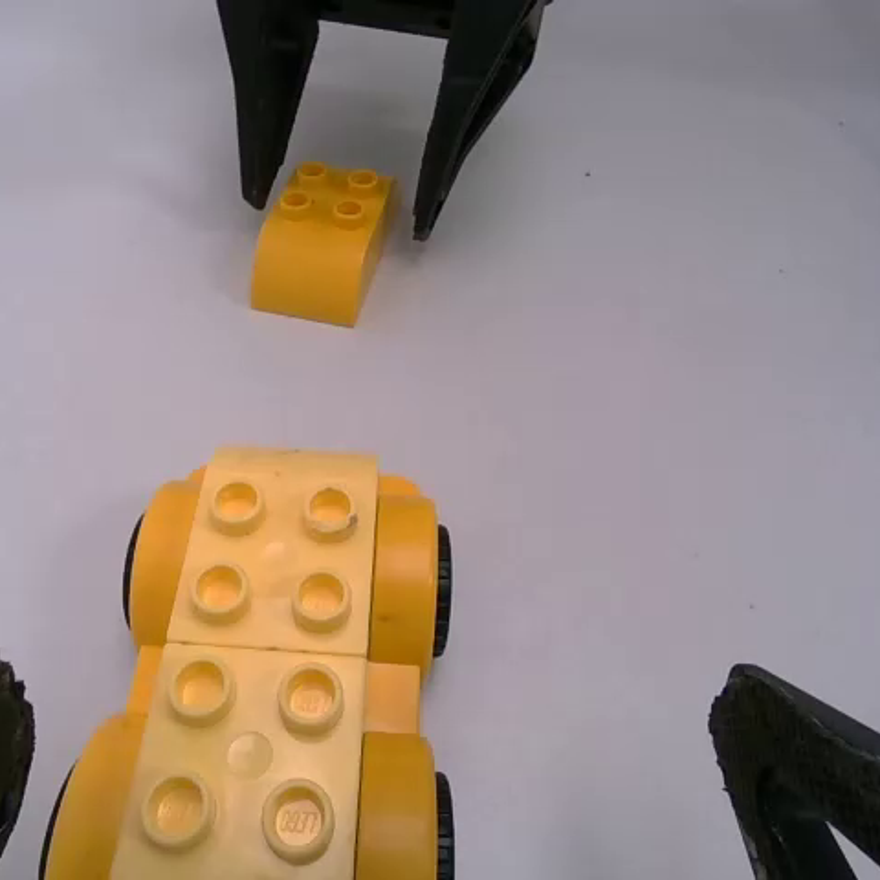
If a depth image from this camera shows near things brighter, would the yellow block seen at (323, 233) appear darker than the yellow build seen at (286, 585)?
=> Yes
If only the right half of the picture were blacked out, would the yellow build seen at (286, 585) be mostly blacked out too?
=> No
